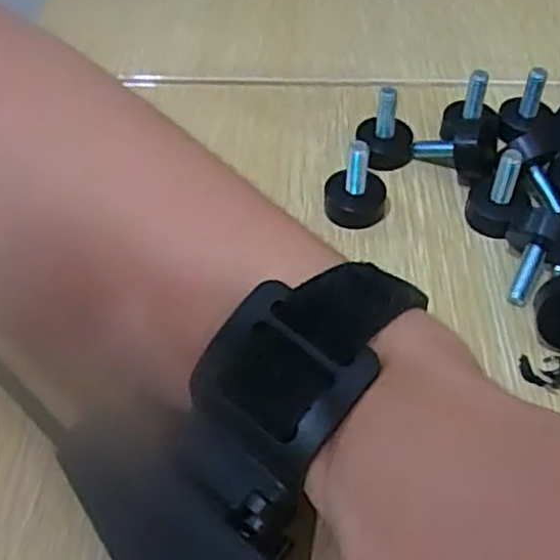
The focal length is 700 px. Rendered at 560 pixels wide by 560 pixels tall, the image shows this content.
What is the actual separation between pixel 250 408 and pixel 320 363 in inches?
0.74

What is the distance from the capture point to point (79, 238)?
0.663ft

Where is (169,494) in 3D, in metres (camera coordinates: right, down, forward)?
(-0.026, 0.052, 0.176)

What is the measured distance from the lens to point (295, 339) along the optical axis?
0.161 m

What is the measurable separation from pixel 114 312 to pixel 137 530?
55mm

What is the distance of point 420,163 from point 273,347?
16.7 centimetres

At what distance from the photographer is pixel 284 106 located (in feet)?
1.066

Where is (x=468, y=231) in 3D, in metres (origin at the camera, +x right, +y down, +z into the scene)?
(0.075, -0.019, 0.272)

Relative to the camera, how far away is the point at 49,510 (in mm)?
207

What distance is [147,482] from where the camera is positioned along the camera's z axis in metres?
0.178

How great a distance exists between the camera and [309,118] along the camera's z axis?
1.055ft

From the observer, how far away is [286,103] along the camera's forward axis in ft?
1.070

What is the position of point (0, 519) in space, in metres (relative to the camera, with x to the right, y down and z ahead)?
(-0.078, 0.067, 0.207)

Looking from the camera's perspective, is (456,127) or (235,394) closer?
(235,394)

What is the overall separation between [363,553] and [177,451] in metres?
0.057

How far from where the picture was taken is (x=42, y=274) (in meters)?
0.209

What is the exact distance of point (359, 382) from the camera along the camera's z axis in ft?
0.513

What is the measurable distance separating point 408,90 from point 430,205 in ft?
0.257
